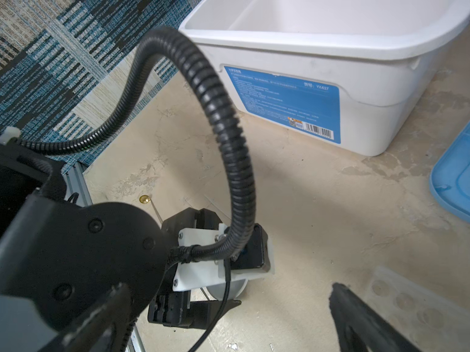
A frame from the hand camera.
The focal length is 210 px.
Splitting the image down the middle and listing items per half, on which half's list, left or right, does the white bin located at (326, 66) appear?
Right.
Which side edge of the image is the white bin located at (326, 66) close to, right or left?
Right.
